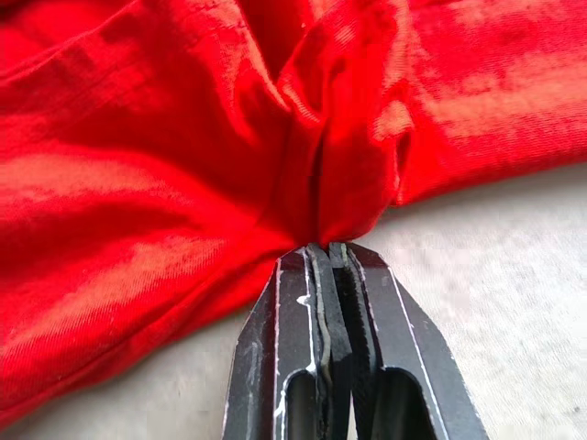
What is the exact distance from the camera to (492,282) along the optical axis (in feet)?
0.318

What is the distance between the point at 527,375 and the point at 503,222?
0.134 feet

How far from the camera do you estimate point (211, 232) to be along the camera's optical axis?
101mm

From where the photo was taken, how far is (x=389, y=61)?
0.270 ft

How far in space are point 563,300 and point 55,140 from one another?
0.147 metres

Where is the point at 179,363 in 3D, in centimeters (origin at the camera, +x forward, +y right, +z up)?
(10.5, -3.3, -4.2)

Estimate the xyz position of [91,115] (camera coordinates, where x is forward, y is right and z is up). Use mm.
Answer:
(100, -56, 29)

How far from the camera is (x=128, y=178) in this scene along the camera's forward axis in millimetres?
99

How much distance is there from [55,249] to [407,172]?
0.325 feet

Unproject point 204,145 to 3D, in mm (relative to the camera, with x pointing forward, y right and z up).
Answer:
(99, -24, 20)

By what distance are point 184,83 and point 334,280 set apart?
0.063m

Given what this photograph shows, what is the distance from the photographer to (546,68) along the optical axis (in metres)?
0.099

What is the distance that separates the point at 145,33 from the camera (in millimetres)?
91

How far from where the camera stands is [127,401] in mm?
107

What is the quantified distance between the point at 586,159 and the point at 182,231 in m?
0.109

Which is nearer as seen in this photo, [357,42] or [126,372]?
[357,42]

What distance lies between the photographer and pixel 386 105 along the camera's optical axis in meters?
0.082

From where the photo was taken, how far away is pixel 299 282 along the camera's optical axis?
0.250ft

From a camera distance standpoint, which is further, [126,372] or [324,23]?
[126,372]

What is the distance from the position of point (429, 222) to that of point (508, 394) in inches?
1.96
